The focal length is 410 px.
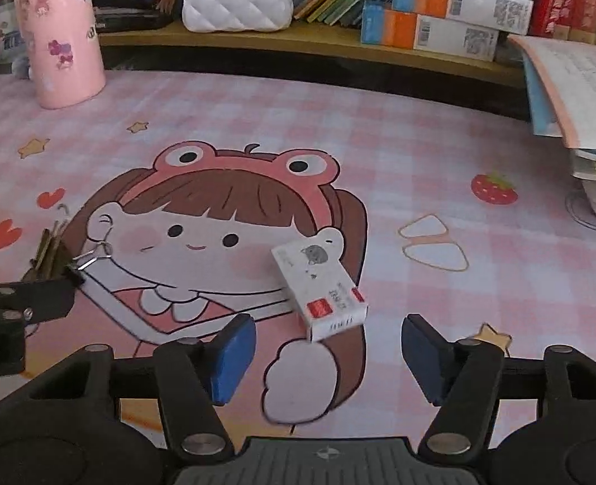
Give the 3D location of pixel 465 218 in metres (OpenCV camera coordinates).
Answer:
(0.110, -0.015, 0.259)

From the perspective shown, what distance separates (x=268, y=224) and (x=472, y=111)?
0.255 metres

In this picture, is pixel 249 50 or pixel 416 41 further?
pixel 249 50

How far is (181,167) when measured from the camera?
0.300 meters

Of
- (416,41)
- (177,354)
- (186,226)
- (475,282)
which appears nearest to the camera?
(177,354)

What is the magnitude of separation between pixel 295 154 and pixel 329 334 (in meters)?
0.159

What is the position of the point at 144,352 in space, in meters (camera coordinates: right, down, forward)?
(-0.075, 0.054, 0.190)

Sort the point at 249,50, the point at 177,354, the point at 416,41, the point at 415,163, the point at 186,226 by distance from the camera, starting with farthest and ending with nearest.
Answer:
1. the point at 249,50
2. the point at 416,41
3. the point at 415,163
4. the point at 186,226
5. the point at 177,354

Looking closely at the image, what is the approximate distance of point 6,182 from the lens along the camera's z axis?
293 mm

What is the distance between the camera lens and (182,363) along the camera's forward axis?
0.279 ft

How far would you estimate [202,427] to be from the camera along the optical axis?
6.3 cm

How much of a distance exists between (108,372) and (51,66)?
1.342 feet

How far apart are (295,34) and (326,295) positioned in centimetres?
33.4

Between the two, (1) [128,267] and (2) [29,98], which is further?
(2) [29,98]

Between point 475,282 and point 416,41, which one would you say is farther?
point 416,41

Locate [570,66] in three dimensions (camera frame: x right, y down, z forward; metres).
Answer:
(0.200, -0.129, 0.240)

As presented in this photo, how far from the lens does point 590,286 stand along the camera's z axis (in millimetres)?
213

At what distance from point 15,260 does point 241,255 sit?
15.5 cm

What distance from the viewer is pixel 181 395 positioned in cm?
7.2

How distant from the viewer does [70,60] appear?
360mm

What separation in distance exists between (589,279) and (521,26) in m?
0.277

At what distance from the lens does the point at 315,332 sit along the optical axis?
19.0 centimetres

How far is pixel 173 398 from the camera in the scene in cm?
7.1
